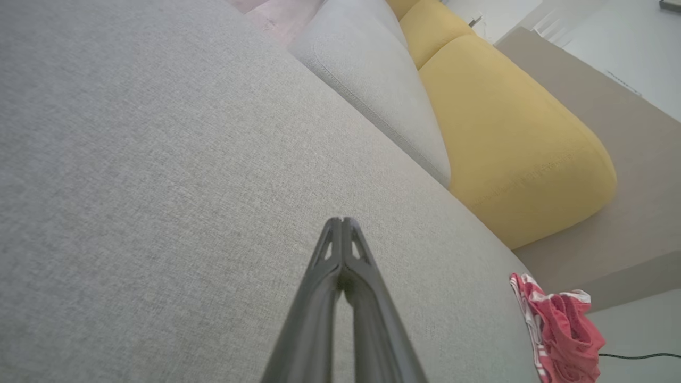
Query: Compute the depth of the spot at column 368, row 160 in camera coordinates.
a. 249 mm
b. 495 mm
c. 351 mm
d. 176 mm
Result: c. 351 mm
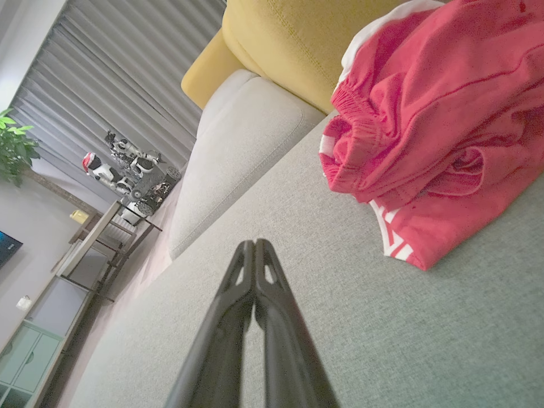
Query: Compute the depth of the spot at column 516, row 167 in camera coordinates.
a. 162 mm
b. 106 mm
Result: a. 162 mm
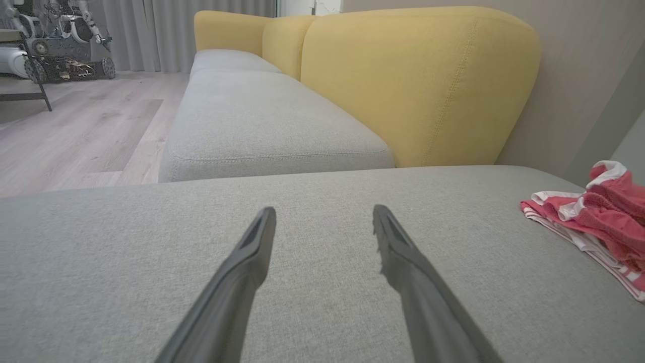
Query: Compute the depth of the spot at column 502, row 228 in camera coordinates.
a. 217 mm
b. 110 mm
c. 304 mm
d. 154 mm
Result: c. 304 mm
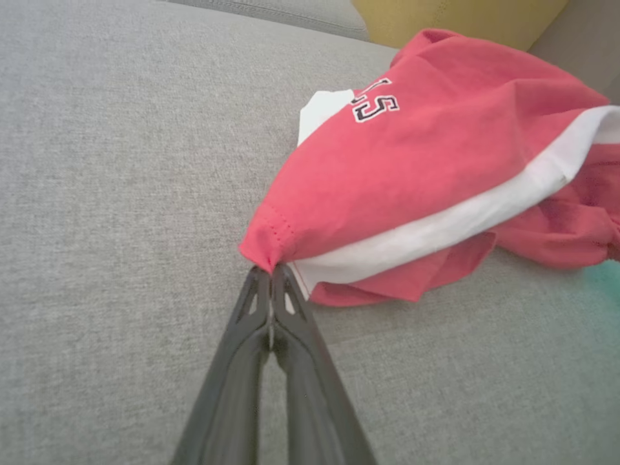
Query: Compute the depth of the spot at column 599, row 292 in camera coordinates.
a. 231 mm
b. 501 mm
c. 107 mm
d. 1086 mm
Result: a. 231 mm
